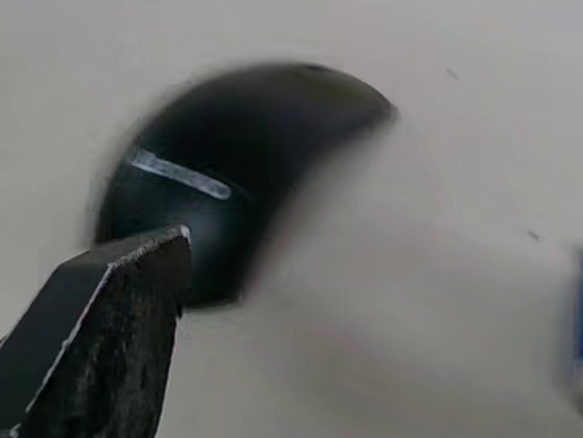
What distance is the surface at x=500, y=254 from the camera at?
Options: 6 cm | 3 cm | 10 cm | 17 cm
Answer: 17 cm
Let me know the depth of the surface at x=543, y=298.
Options: 6 cm | 24 cm | 16 cm | 10 cm
Answer: 16 cm
how far between the surface at x=500, y=254 and the surface at x=166, y=292
Options: 11 cm | 19 cm | 34 cm | 6 cm
Answer: 11 cm
Between the surface at x=94, y=297 and the surface at x=166, y=292, which is at greater depth?
Options: the surface at x=94, y=297 | the surface at x=166, y=292
Answer: the surface at x=166, y=292
I need to know which of the surface at x=59, y=293 and the surface at x=403, y=121 is farther from the camera.
Options: the surface at x=403, y=121 | the surface at x=59, y=293
Answer: the surface at x=403, y=121
